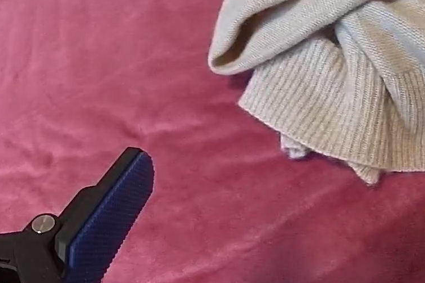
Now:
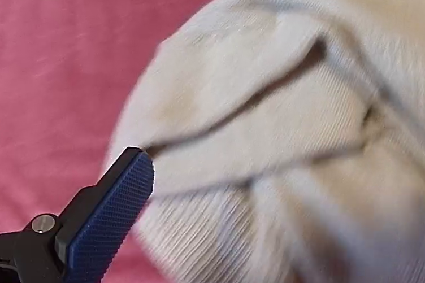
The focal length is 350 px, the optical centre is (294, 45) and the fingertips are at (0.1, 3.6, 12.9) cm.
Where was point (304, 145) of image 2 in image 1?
out of view
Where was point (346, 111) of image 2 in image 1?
out of view
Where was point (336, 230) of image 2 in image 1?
[414, 50]
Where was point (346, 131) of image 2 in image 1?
out of view
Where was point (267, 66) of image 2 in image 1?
out of view
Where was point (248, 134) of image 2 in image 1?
out of view
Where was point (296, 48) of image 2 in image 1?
out of view
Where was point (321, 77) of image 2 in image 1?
out of view
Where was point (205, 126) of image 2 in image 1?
out of view
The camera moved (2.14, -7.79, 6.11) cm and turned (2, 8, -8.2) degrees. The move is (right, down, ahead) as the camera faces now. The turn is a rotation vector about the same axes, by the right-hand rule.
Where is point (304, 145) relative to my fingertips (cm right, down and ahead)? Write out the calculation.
Match in image 1: out of view, so can't triangulate
Depth ≈ 17.6 cm
Right of the camera ≈ 0.5 cm
Down from the camera ≈ 5.2 cm
Offset = (right, down, depth) - fingertips = (0.5, 5.2, 17.6) - (0.1, 3.6, 12.9) = (0.4, 1.6, 4.7) cm
Would closing now pinch that exact spot? no
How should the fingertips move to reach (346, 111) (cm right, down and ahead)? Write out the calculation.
Match in image 1: out of view, so can't triangulate
Depth ≈ 18.2 cm
Right of the camera = (x - centre x) · depth / focal length = (346 - 294) · 18.2 / 350 = 2.7 cm
Down from the camera = (y - centre y) · depth / focal length = (111 - 45) · 18.2 / 350 = 3.4 cm
Offset = (right, down, depth) - fingertips = (2.7, 3.4, 18.2) - (0.1, 3.6, 12.9) = (2.6, -0.2, 5.3) cm
Would closing now pinch that exact spot? no
